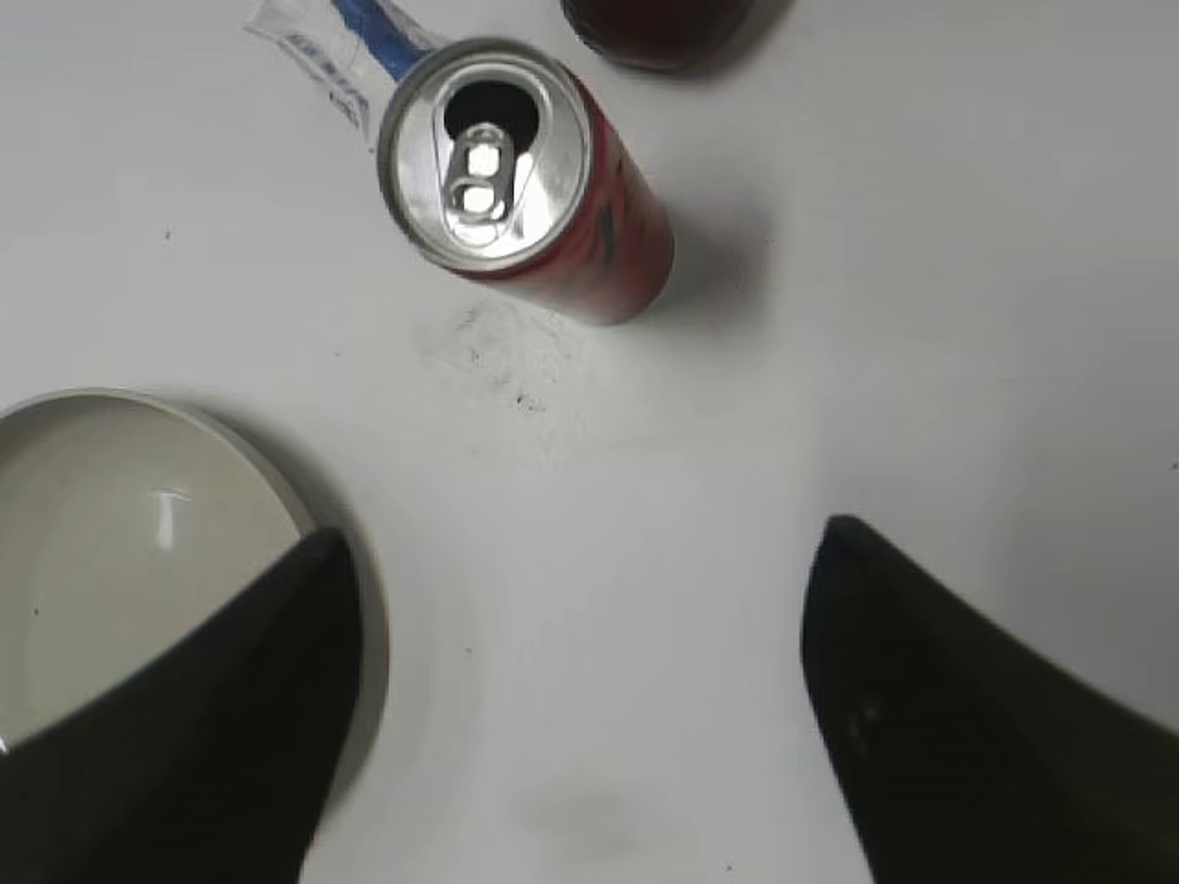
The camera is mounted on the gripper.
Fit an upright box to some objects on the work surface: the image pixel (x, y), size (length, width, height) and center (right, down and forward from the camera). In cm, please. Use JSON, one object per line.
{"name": "red soda can", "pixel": [500, 166], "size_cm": [5.6, 5.2, 14.0], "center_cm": [-0.7, -6.9, 27.6]}

